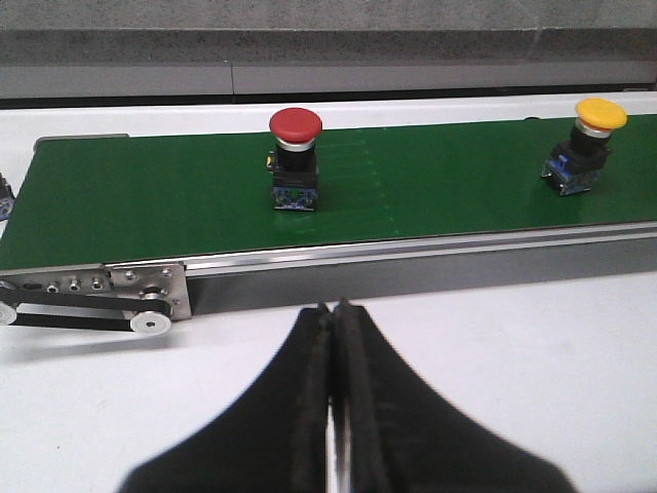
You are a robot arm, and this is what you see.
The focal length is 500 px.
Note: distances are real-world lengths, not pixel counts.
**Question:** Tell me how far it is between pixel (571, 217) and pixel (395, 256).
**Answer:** 14.9 cm

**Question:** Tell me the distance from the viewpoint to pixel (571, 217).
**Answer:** 41.2 cm

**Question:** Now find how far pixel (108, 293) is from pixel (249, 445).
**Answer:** 33.2 cm

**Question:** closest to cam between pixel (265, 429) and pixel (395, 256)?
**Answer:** pixel (265, 429)

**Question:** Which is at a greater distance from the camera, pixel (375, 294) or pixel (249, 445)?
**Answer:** pixel (375, 294)

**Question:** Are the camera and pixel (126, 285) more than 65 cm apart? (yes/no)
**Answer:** no

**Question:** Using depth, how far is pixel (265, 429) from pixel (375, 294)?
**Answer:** 37.1 cm

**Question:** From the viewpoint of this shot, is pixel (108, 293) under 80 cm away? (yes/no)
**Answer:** yes

